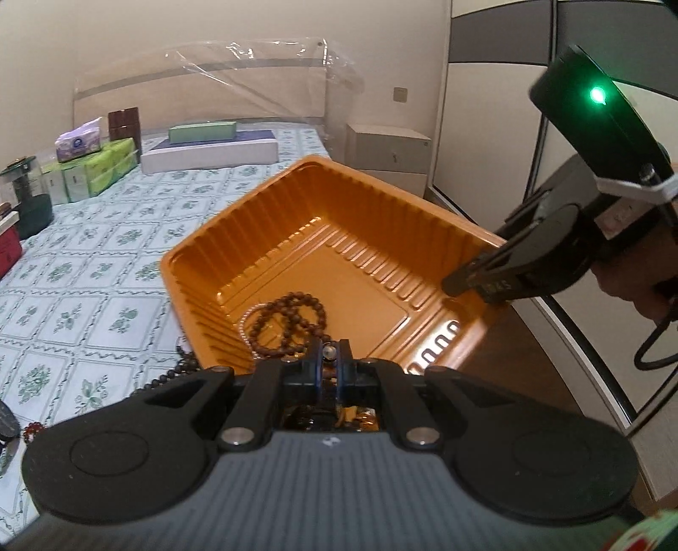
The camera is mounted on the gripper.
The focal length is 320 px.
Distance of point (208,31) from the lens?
Measured from the camera, point (208,31) is 1238 millimeters away.

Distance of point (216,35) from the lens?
Measured from the camera, point (216,35) is 1260 millimeters away.

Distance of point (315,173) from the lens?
Measured from the camera, point (315,173) is 329 millimeters away.

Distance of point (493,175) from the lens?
Measured from the camera, point (493,175) is 1229 millimeters away.

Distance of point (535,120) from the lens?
Measured from the camera, point (535,120) is 885 millimeters away.

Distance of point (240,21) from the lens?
Measured from the camera, point (240,21) is 1242 millimeters away.

